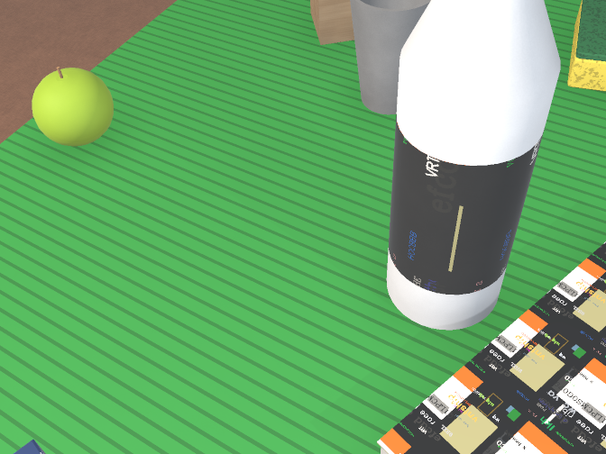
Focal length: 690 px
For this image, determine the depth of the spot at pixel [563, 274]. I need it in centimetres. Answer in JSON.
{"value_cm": 48.3}
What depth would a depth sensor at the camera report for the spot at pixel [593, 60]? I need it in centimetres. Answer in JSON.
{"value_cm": 58.8}
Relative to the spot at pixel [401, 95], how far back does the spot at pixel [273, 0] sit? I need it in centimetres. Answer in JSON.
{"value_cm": 38.8}
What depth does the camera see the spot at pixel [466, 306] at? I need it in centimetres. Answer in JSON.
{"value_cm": 43.9}
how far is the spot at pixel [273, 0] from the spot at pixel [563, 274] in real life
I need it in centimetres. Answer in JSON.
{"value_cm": 43.1}
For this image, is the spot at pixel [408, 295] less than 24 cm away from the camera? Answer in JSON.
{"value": false}
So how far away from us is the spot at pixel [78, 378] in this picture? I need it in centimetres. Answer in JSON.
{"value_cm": 44.8}
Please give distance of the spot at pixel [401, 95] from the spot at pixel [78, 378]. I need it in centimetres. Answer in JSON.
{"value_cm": 27.7}
